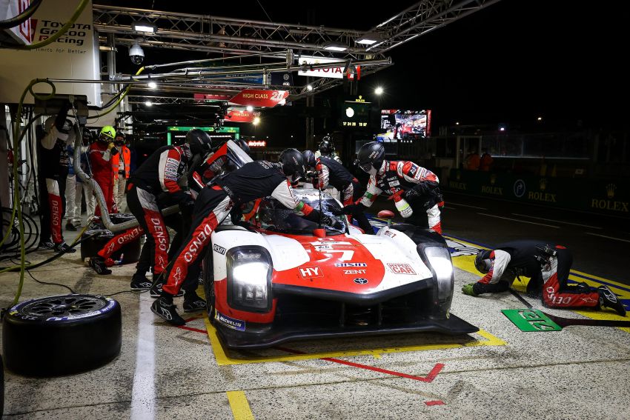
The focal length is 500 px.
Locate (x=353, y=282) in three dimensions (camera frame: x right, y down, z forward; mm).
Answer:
(322, 613, 4238)

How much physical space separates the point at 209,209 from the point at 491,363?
2.88 meters

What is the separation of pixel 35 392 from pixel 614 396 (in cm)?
396

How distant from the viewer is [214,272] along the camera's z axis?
14.5ft

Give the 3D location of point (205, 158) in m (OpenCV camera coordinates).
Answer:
(-1.43, -0.67, 6.55)

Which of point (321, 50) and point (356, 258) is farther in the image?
point (321, 50)

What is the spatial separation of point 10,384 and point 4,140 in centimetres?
641

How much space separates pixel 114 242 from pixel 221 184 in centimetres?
276

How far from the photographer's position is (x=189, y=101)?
25156 mm

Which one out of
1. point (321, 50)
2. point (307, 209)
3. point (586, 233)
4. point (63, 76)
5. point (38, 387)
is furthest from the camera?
point (321, 50)

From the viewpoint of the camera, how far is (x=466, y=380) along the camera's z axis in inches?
146

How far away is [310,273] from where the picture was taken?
14.1 ft

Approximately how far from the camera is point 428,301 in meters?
4.49

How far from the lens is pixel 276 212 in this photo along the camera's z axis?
5.57m

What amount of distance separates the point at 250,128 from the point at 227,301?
159 feet

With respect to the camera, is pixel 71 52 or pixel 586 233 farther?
pixel 586 233

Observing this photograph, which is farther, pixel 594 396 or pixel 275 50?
pixel 275 50

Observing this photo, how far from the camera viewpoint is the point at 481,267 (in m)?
5.93

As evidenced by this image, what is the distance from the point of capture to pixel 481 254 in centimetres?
605

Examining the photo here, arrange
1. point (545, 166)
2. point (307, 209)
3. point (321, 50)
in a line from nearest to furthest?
1. point (307, 209)
2. point (321, 50)
3. point (545, 166)

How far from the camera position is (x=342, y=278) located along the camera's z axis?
427 cm

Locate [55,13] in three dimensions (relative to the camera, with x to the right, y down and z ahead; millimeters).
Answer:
(-4184, -3172, 8117)

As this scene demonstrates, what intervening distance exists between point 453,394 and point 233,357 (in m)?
1.72
